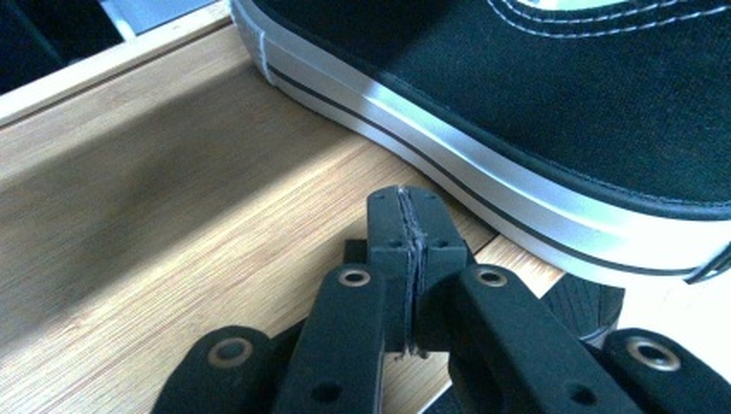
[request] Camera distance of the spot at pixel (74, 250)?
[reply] 13.3 centimetres.
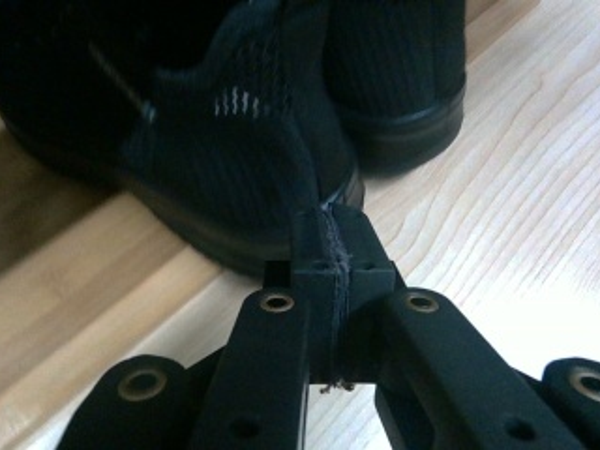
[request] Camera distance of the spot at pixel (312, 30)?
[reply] 14.3 centimetres.
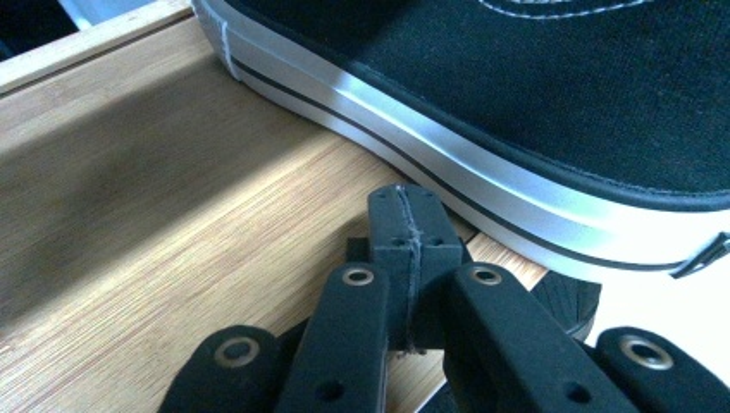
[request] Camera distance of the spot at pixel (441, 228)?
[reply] 8.3 centimetres.
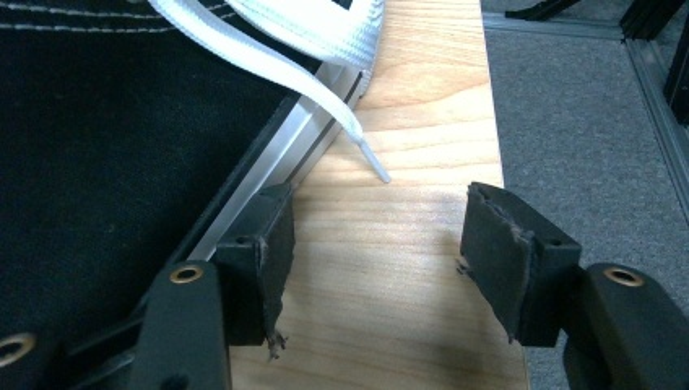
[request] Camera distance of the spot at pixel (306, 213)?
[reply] 11.5 centimetres.
